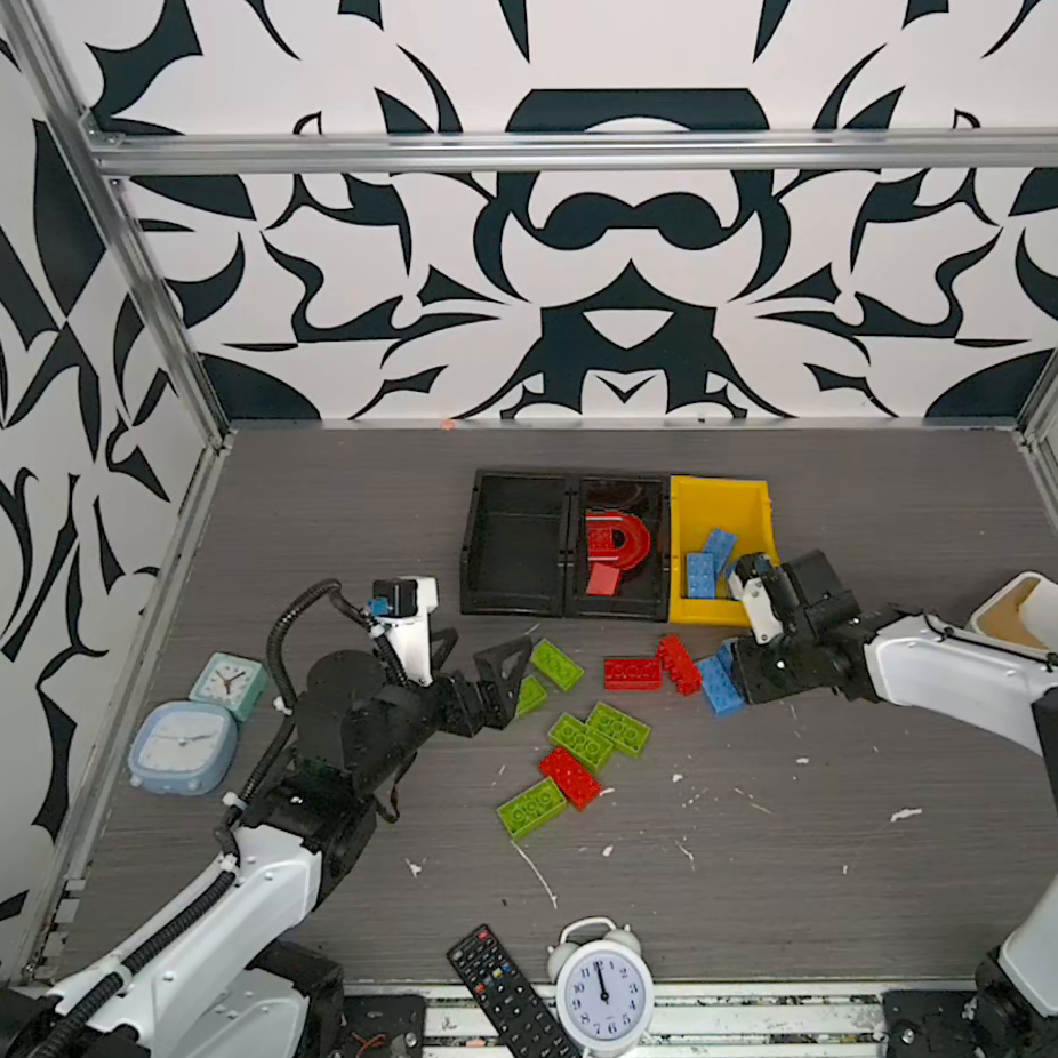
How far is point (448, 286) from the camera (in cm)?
111.7
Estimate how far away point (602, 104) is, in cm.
93.4
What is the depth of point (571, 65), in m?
0.903
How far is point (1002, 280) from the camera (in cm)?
111.6
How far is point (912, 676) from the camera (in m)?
0.650
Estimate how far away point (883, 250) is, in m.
1.083
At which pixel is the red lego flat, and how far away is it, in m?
(622, 673), 0.979 m
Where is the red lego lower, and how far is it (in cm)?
(580, 787), 88.8 cm
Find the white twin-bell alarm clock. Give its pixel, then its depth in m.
(599, 968), 0.769 m
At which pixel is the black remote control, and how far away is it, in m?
(511, 1004), 0.759 m
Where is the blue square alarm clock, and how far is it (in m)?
(176, 747), 0.898 m
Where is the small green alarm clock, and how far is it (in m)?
(238, 683), 0.959 m
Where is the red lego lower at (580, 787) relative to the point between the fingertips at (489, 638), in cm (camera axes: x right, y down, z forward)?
8.7, 16.2, 5.8
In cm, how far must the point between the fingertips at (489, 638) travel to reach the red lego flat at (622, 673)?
20.9
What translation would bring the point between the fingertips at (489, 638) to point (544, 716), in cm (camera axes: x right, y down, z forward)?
4.7, 10.2, 11.5
